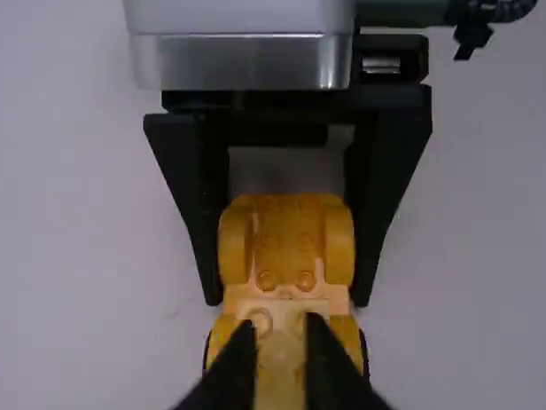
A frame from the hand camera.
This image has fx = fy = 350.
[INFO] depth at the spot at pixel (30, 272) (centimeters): 17.6
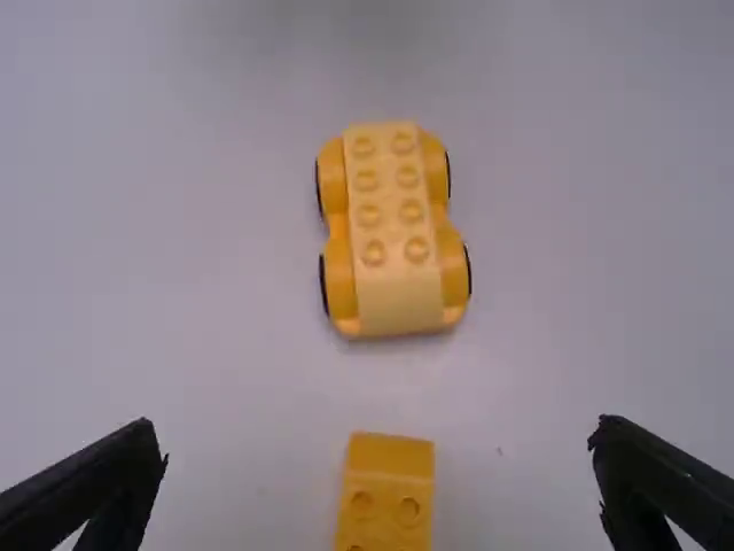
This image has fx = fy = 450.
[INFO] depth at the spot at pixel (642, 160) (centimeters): 23.1
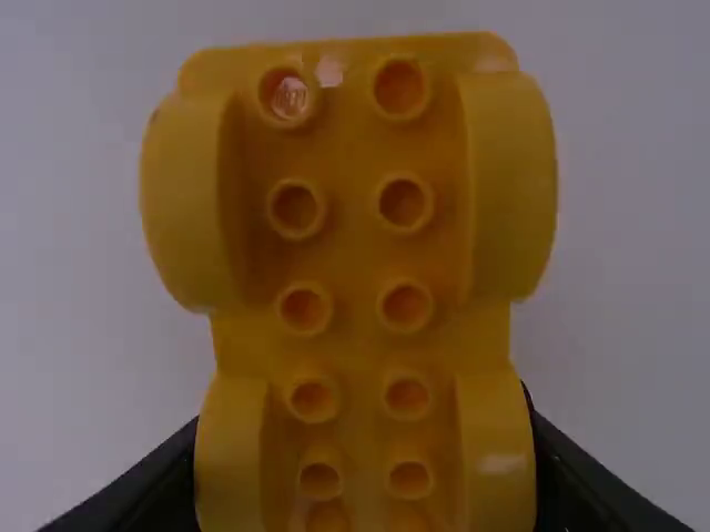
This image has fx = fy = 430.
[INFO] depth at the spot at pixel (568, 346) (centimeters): 13.4
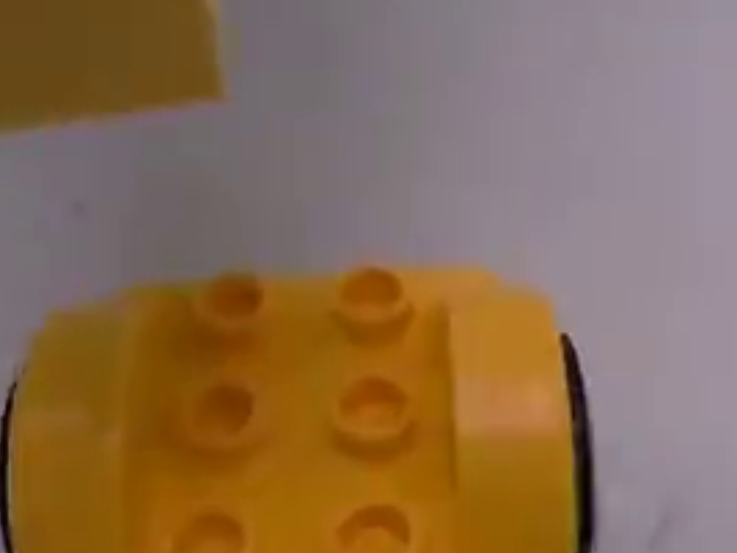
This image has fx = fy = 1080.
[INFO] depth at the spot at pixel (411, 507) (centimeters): 10.3
